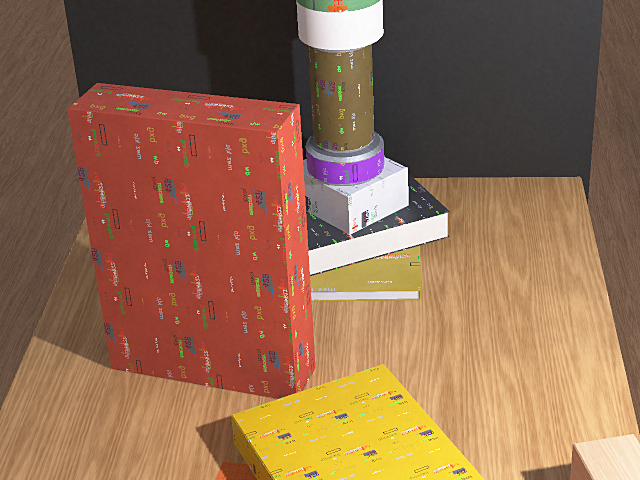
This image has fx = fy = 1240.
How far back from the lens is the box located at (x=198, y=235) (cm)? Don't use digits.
One hundred eleven centimetres.
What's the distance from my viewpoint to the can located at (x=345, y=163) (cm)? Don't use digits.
One hundred thirty-two centimetres.
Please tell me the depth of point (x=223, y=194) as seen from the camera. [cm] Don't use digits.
One hundred eight centimetres.
